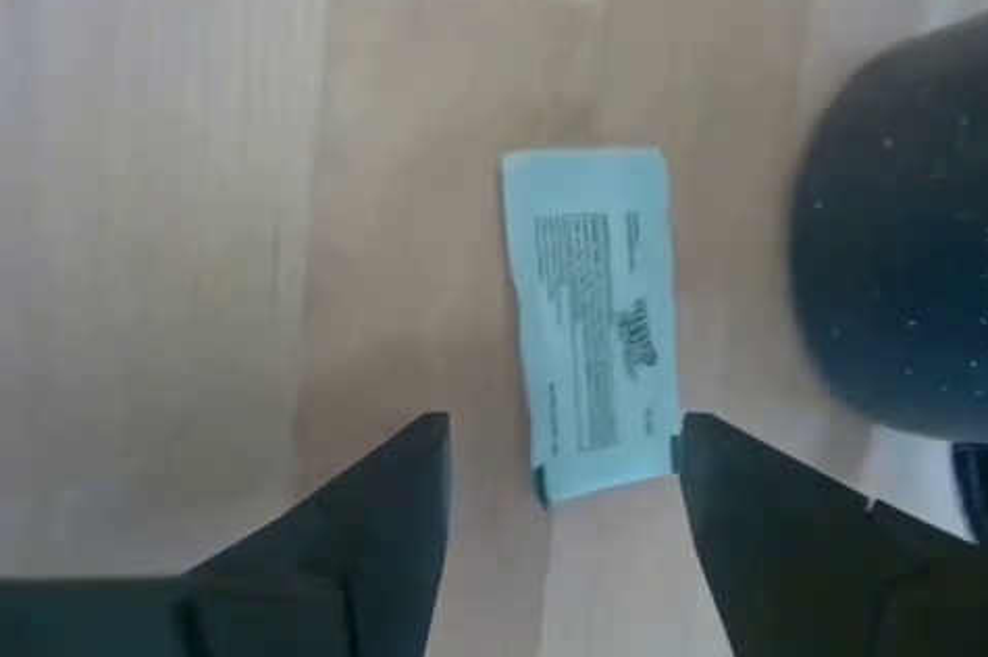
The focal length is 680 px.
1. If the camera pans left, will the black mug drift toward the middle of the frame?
No
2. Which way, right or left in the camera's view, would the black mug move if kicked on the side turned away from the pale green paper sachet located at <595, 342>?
Left
